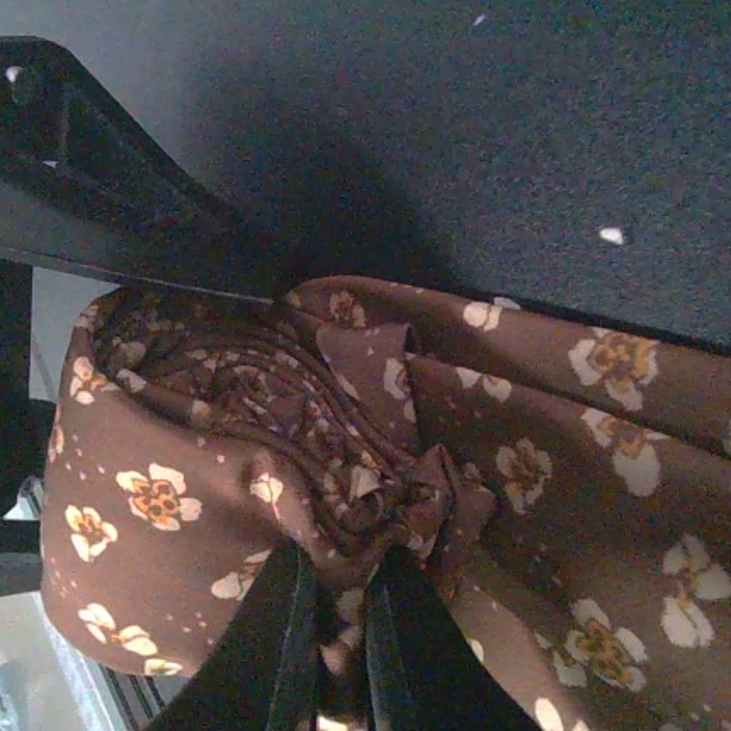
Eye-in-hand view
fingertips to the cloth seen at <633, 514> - 1.6 inches
